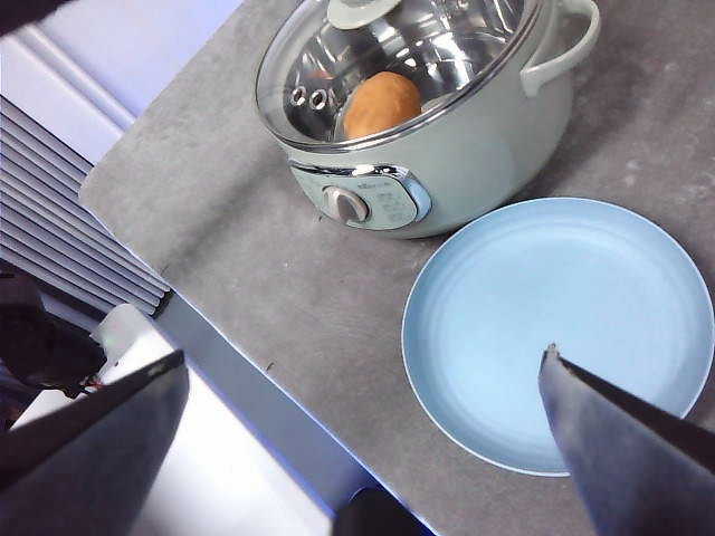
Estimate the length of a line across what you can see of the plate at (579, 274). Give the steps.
Actual span ≈ 19.8 cm
Edge pixels: (418, 398), (692, 262)
Span in pixels = √((692 - 418)² + (398 - 262)²) = 306 px
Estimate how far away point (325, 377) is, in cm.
42.3
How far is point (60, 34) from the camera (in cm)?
126.9
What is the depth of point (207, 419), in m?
0.457
